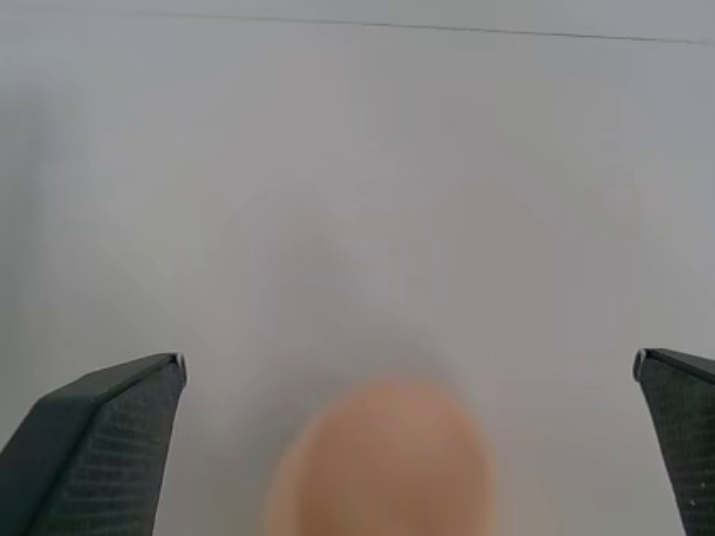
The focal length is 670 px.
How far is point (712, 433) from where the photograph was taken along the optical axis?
0.079 meters

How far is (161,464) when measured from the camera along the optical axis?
0.093m

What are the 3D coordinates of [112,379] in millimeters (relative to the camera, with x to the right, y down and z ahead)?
(-31, 14, 83)

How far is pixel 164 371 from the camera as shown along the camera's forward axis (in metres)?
0.096

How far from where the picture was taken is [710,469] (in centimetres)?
7.9

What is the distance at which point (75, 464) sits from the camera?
2.58 inches

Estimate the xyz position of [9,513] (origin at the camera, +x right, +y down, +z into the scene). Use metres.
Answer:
(-0.031, 0.022, 0.059)

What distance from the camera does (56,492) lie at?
0.062 meters

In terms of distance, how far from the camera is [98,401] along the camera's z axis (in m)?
0.075

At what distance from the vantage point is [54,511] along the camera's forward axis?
61mm

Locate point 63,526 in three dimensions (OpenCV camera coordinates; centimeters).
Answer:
(-2.8, 2.5, 6.2)

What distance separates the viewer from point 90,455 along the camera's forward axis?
0.225 feet
